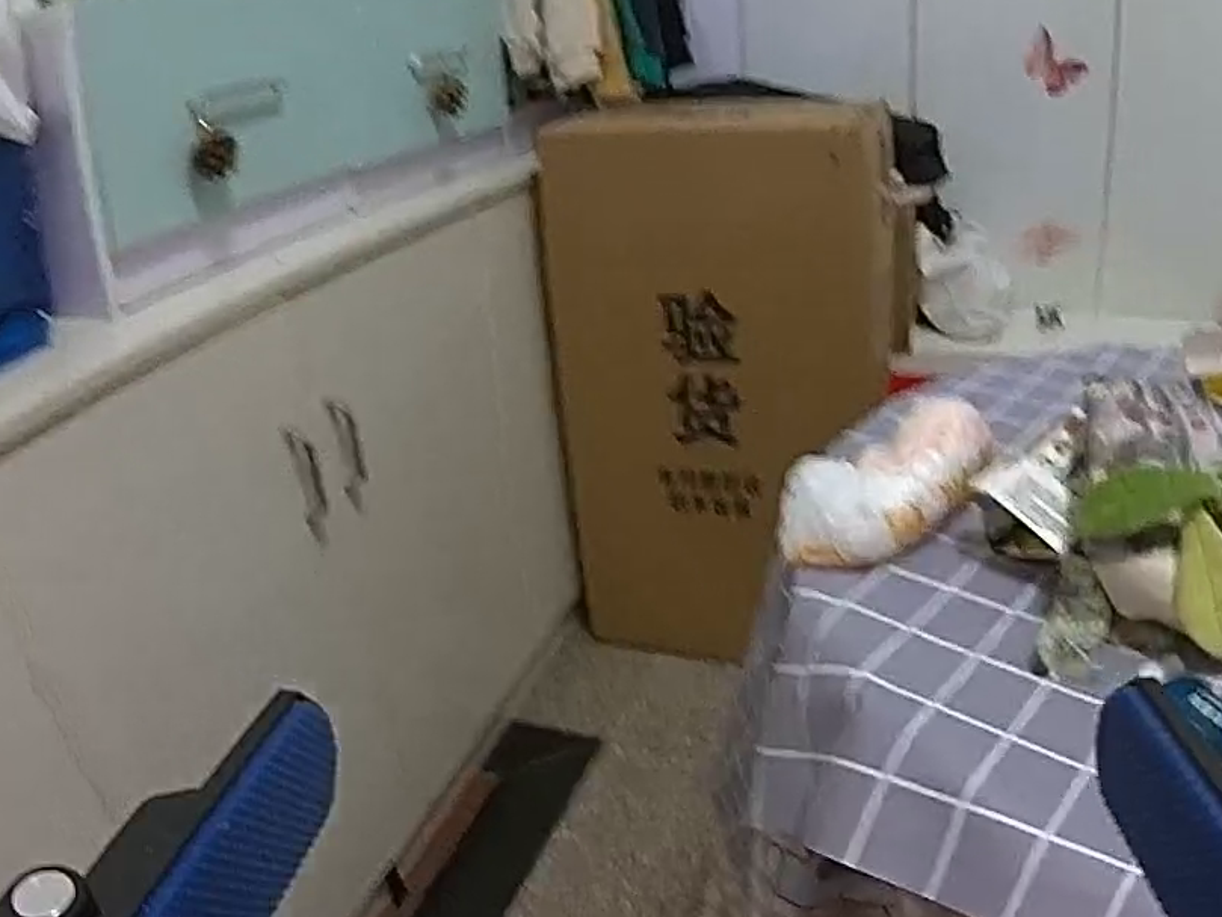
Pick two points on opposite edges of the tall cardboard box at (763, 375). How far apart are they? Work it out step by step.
True span ≈ 46.0 cm
Endpoints: (560, 392), (887, 366)
Span in pixels = √((887 - 560)² + (392 - 366)²) = 328 px
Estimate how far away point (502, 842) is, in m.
1.116
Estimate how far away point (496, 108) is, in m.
1.262
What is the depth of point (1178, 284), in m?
1.697
